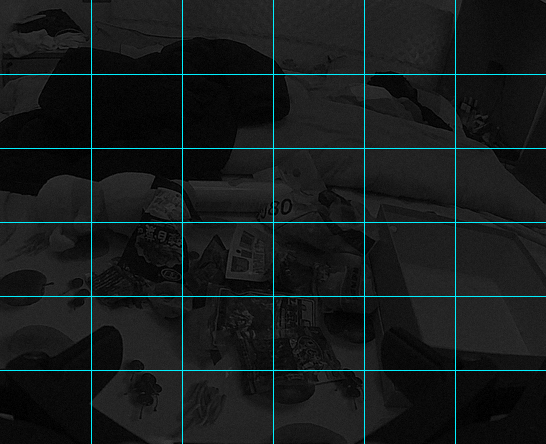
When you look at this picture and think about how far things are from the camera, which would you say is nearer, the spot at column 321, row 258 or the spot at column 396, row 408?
the spot at column 396, row 408
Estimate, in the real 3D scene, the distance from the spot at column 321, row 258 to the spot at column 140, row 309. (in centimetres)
33.4cm
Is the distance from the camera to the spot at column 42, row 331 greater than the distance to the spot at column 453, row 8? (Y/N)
N
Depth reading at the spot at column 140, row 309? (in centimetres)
54.3cm
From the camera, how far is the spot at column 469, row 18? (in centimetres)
185.6cm
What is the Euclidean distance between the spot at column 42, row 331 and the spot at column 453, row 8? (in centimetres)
235.6cm
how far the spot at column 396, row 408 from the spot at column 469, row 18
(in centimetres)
214.9cm
